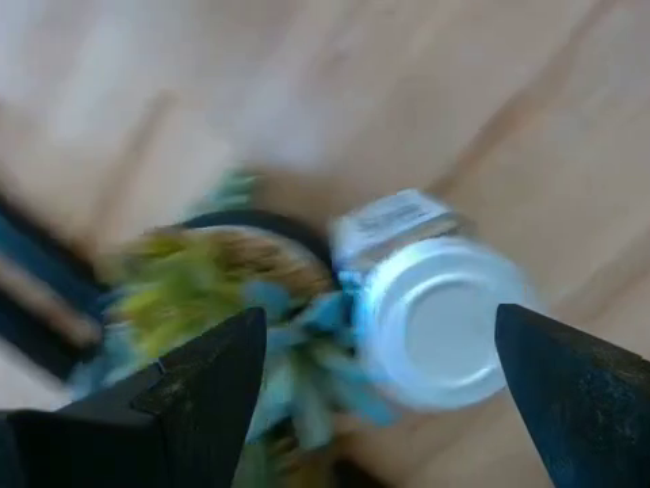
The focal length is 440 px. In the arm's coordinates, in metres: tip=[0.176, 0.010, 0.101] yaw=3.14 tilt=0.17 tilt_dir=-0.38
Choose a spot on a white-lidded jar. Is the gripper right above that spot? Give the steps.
White-lidded jar: at (432, 278)
Going straight down, the gripper lands at: (376, 316)
Error right in the picture: about 0.014 m
Error up in the picture: about 0.010 m
Picture right, in the arm's axes = (cos(yaw), sin(yaw)) = (cos(3.14), sin(3.14)) = (-1.000, 0.002)
Picture up, in the arm's axes = (-sin(yaw), cos(yaw)) = (-0.002, -1.000)
Move = error right * picture right + error up * picture up = 0.014 * (-1.000, 0.002) + 0.010 * (-0.002, -1.000) = (-0.014, -0.010) m
Target = tip + move = (0.176, 0.010) + (-0.014, -0.010) = (0.162, 0.000) m
Length of the move = sqrt((-0.014)^2 + (-0.010)^2) = 0.017 m
Lined up (within 0.02 m)? 0.017 < 0.02, so yes
